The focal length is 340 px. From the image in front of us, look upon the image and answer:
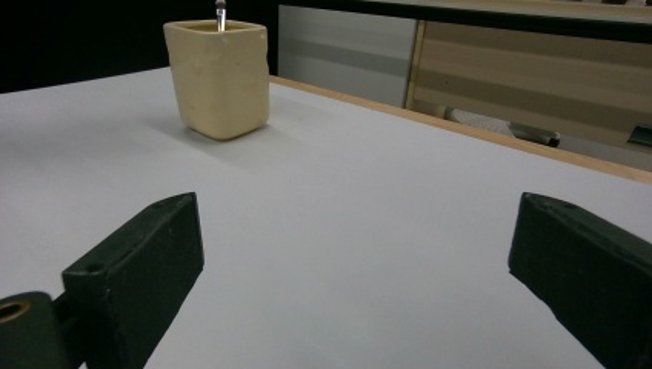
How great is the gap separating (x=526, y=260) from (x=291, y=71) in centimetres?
184.0

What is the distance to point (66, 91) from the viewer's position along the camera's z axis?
47.9cm

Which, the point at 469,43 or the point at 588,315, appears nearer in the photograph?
the point at 588,315

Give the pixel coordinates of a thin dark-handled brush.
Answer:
[219,14]

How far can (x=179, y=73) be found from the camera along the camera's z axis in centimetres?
33.9

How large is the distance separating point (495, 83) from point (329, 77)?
2.504 ft

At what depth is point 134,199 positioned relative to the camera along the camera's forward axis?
0.261 metres

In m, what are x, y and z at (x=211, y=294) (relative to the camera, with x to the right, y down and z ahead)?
(-0.064, 0.062, 0.186)

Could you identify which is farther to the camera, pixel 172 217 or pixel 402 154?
pixel 402 154

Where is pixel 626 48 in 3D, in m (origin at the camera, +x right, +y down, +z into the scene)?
(0.944, -0.425, 1.042)

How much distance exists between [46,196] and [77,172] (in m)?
0.037

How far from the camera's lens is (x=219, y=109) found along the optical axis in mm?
336

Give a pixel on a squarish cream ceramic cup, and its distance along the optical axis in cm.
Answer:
(220, 76), 31.9 cm

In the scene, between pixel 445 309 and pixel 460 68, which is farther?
pixel 460 68

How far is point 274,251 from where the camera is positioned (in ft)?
0.715

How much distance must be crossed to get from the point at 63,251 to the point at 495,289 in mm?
267

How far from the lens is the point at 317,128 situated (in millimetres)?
402

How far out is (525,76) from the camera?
4.049 feet

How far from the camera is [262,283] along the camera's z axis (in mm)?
194
